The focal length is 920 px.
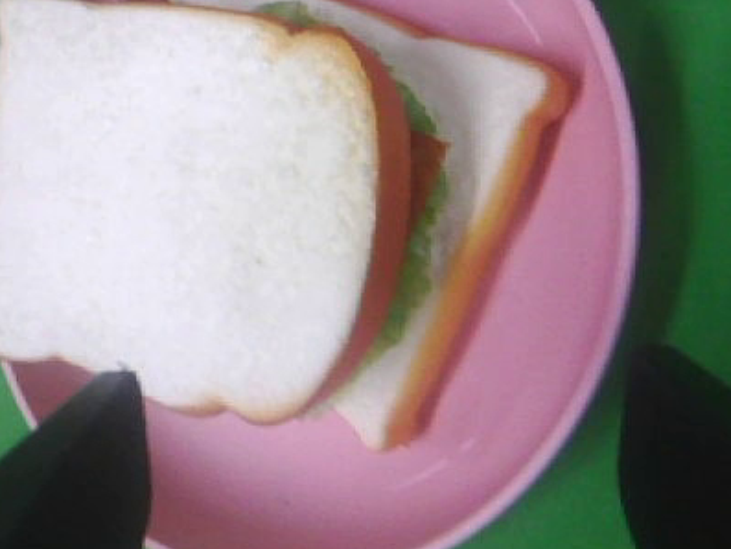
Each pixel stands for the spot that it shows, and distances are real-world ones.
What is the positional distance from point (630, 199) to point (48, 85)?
0.16 metres

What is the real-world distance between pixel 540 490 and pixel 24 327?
0.15 metres

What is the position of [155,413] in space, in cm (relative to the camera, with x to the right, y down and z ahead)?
(-6.6, 4.3, 29.5)

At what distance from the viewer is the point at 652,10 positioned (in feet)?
0.76

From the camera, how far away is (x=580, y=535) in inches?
9.65

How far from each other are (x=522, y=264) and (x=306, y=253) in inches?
2.38

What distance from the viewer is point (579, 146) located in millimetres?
229

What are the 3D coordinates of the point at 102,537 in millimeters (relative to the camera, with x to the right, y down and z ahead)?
(-29, 28, 105)

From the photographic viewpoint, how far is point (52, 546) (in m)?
0.09

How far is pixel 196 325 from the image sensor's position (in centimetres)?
23.5

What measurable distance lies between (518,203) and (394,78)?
0.152 ft

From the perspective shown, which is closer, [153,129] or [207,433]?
[153,129]

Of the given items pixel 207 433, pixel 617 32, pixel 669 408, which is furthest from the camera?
pixel 207 433

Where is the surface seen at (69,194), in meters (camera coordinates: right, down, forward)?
(-0.081, -0.022, 0.252)

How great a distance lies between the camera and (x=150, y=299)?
0.24m

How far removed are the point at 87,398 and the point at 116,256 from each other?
0.472ft

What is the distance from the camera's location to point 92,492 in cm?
10.1

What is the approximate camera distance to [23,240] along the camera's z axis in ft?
0.85

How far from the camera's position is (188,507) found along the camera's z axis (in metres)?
0.28

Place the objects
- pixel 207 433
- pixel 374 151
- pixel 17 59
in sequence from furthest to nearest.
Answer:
pixel 207 433, pixel 17 59, pixel 374 151

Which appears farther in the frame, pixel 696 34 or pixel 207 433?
pixel 207 433

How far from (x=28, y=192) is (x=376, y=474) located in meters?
0.12

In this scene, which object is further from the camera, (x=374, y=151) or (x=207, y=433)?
(x=207, y=433)
